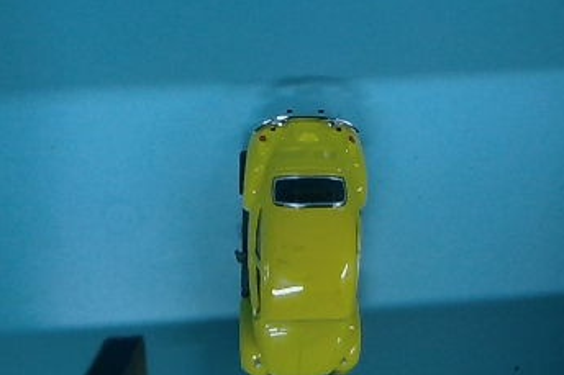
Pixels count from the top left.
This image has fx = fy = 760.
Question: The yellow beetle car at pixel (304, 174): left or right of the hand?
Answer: Left

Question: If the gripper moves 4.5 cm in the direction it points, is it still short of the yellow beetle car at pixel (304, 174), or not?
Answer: Yes

